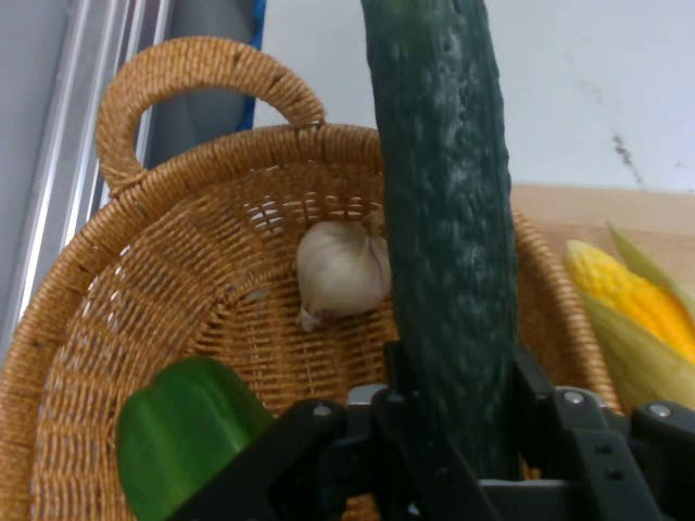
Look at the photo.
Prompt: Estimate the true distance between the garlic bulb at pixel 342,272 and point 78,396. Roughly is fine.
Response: 6 inches

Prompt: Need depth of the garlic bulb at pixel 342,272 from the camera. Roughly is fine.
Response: 13 inches

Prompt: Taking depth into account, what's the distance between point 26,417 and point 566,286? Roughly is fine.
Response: 10 inches

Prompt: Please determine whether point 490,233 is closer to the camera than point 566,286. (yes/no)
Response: Yes

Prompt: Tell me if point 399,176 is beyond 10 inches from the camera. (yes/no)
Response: No

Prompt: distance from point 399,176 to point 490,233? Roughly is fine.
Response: 1 inch

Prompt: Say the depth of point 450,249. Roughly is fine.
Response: 6 inches

